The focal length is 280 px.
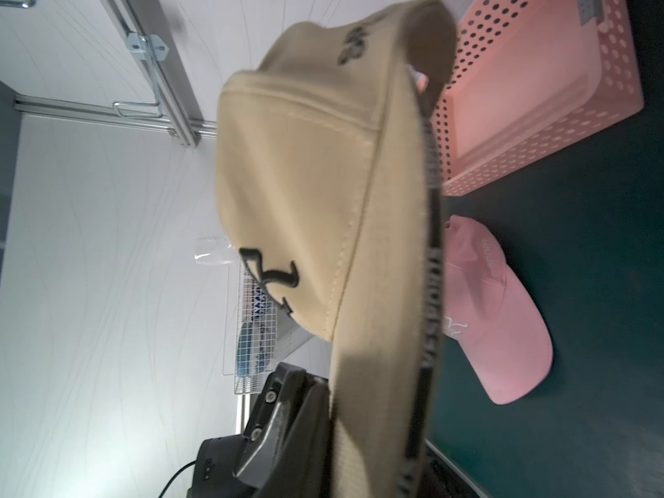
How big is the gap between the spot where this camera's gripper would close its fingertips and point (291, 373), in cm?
12.3

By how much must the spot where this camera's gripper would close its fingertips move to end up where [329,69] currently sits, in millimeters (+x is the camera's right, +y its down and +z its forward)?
(-6, -109, 4)

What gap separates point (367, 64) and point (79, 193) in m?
0.89

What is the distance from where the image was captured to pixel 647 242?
0.24 meters

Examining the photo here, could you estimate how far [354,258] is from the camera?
3.60 inches

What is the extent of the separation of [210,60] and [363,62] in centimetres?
67.7

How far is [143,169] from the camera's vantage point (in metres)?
0.75

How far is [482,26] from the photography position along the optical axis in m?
0.41

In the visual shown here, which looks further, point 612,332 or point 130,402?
point 130,402

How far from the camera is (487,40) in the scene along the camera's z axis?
41.9 centimetres

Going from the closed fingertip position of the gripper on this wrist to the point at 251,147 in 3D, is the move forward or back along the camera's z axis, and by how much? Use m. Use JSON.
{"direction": "forward", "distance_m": 0.030}

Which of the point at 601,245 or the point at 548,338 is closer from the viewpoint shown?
the point at 601,245

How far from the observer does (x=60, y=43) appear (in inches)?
22.45

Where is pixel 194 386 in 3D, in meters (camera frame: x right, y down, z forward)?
(-0.335, 0.315, 0.709)

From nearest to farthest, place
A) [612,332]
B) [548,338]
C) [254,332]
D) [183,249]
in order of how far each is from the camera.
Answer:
1. [612,332]
2. [548,338]
3. [254,332]
4. [183,249]

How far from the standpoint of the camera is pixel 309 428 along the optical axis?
0.07 meters

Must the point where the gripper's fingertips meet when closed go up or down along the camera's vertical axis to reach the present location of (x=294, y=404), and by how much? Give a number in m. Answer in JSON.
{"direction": "down", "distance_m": 0.051}

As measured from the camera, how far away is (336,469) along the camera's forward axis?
2.77 inches

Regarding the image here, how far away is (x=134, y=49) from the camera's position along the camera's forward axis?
53.1 cm

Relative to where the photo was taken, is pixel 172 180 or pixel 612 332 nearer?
pixel 612 332

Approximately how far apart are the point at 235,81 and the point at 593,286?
0.37 meters

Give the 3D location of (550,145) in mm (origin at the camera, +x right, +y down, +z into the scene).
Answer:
(254, -113, 311)

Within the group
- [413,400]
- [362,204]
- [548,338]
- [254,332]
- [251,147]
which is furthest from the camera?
[254,332]

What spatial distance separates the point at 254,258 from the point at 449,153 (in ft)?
1.51

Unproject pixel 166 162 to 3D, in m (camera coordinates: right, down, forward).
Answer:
(-0.444, -0.217, 0.768)

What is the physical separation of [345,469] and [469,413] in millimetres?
483

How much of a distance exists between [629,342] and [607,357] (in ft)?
0.09
